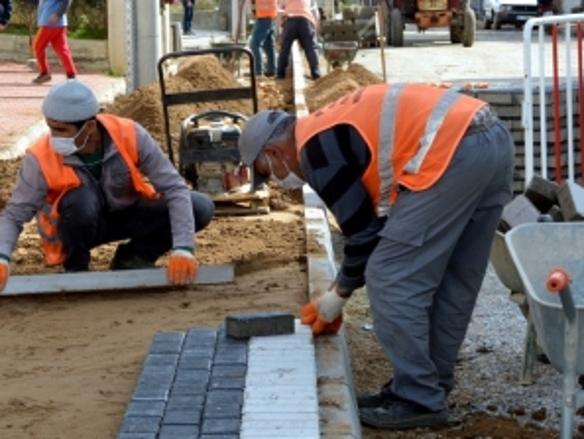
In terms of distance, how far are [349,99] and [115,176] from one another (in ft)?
6.92

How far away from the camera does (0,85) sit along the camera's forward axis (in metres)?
23.6

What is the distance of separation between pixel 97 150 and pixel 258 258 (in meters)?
1.71

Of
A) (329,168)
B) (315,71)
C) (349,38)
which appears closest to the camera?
(329,168)

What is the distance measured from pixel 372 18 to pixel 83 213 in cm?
2496

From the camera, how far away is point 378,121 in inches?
242

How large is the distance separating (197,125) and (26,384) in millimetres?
4705

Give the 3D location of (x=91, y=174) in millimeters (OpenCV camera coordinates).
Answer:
(-990, -224, 8037)

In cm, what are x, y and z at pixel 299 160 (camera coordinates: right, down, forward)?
(3, -22, 616)

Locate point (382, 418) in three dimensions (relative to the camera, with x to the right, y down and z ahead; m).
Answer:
(0.35, 0.77, 6.39)

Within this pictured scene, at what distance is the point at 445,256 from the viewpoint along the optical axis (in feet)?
20.7

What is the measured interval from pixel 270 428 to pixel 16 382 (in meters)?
1.61

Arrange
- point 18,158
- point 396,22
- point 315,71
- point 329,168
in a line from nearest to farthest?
1. point 329,168
2. point 18,158
3. point 315,71
4. point 396,22

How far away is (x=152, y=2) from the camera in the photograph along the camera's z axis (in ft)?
61.9

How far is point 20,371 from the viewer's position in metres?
6.88

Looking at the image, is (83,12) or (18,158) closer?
(18,158)

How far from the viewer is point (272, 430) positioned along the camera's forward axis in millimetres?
5445

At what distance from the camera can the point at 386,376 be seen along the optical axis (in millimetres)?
7324

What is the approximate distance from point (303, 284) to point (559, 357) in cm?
312

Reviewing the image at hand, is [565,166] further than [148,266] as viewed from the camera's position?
Yes

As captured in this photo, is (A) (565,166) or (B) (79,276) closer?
(B) (79,276)

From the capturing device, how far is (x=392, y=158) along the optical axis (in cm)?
616

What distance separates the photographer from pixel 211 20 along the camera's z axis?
54.5 meters
